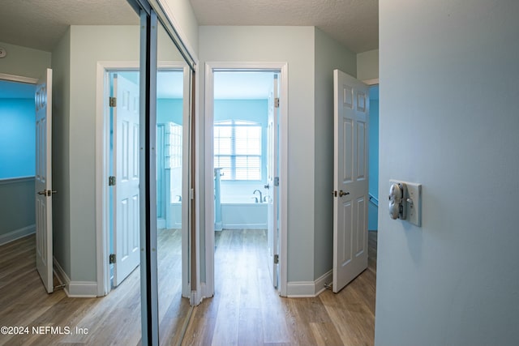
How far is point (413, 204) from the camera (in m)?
0.677
